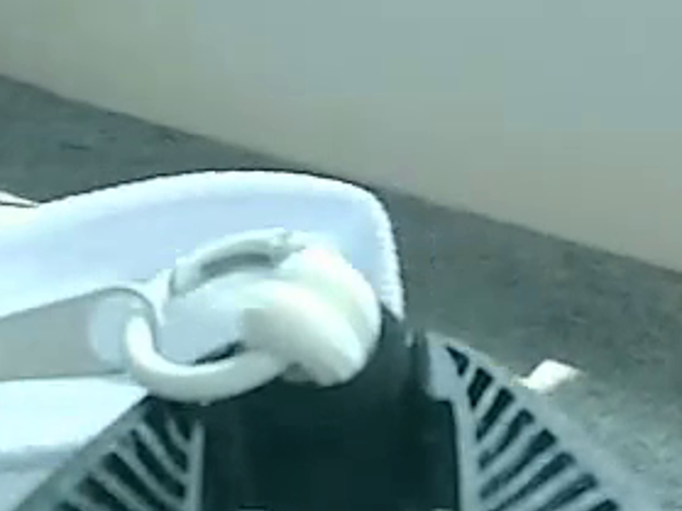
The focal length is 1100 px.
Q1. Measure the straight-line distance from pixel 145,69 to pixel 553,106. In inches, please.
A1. They're about 8.4 inches apart.

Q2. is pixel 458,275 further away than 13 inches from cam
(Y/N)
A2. Y.

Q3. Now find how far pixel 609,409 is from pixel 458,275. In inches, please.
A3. roughly 3.9 inches

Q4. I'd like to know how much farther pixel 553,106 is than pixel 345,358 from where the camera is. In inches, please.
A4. Pixel 553,106 is 14.9 inches farther back.

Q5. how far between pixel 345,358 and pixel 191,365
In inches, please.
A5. That's roughly 0.7 inches.

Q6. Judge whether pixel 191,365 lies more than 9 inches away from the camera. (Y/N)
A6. N.

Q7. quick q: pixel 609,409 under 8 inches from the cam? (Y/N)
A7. N.

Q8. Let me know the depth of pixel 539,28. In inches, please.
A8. 18.9 inches, roughly.

